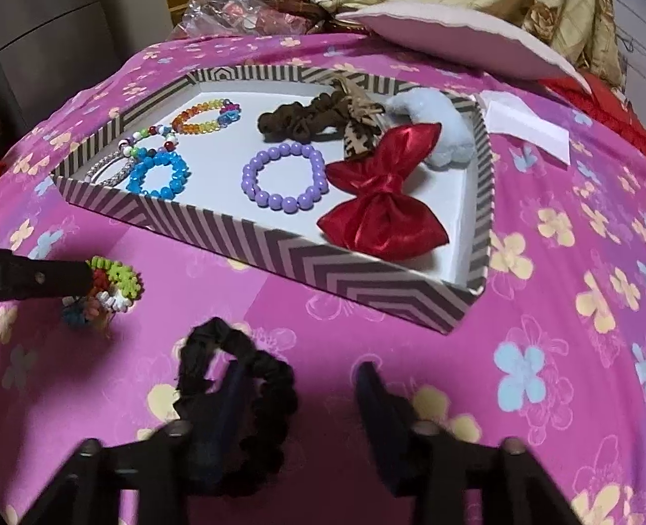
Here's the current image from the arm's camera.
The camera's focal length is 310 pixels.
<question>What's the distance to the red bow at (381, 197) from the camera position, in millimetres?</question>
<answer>166</answer>
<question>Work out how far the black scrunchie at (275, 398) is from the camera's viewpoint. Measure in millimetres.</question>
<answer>113</answer>
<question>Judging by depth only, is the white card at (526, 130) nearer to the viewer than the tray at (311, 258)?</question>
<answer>no</answer>
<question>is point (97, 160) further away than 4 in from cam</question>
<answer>yes</answer>
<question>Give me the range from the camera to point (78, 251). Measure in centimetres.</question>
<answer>17.5</answer>
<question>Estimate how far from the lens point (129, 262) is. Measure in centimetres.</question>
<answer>16.7</answer>
